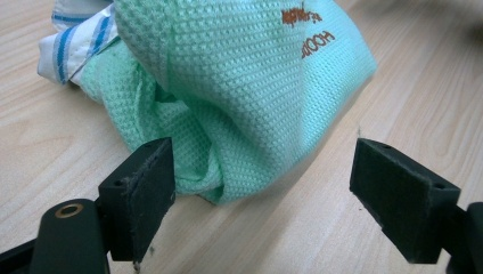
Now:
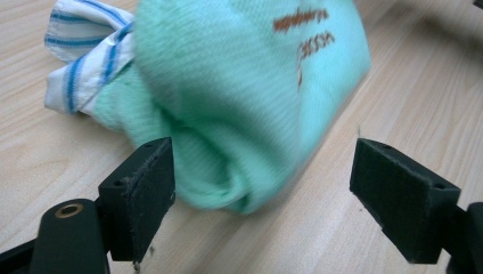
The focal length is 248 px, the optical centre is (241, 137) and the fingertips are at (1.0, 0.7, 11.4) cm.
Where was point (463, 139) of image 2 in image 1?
[468, 133]
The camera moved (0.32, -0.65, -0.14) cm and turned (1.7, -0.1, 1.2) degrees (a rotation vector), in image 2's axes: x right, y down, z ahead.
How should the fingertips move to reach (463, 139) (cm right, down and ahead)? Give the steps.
Match in image 1: (468, 133)
Lens distortion: small
Without the rotation = (468, 133) rotated by (-1.7, 0.1, -1.2) degrees = (469, 136)
Shift in x = 469 - 463 = 6 px, too small to triangulate
Depth ≈ 18.6 cm
Right of the camera ≈ 16.8 cm
Down from the camera ≈ 0.2 cm
Offset = (right, down, depth) - fingertips = (16.8, 0.2, 18.6) - (1.0, 0.7, 11.4) = (15.8, -0.5, 7.2) cm
Between the fingers? no
